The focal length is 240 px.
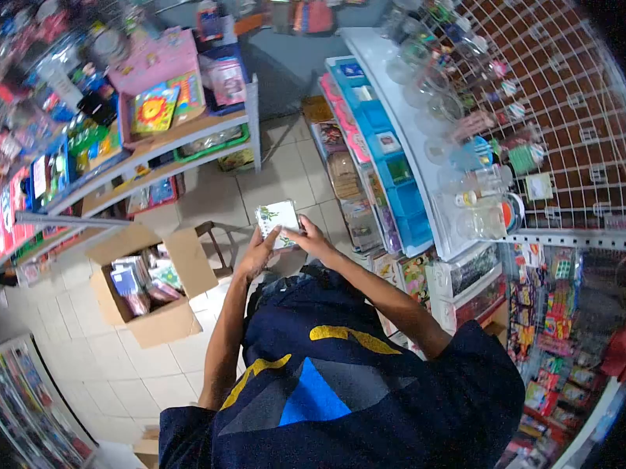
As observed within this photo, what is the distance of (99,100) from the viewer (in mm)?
446

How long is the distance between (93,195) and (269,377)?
101.5 cm

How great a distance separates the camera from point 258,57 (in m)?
1.249

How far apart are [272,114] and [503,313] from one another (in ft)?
5.338

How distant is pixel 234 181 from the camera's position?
1289mm

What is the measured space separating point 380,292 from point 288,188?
3.360 feet

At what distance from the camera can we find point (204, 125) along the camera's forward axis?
0.605 m

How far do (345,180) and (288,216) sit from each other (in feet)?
2.732

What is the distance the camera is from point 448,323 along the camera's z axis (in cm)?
71.1

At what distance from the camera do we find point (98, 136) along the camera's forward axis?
0.487 meters

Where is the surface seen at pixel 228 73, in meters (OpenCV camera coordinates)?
(-0.238, -0.480, 0.566)

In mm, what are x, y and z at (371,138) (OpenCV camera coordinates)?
(215, -346, 805)

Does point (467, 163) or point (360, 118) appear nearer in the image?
point (467, 163)

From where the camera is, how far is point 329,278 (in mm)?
500

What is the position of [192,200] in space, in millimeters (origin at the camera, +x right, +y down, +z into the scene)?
(-686, -200, 1251)

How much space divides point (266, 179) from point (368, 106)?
28.79 inches

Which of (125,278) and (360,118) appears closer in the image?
(125,278)

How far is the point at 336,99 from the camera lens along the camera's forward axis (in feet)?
3.207

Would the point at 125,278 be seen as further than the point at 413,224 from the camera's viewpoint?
No

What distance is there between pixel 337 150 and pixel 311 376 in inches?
47.82

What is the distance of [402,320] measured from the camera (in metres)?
0.404
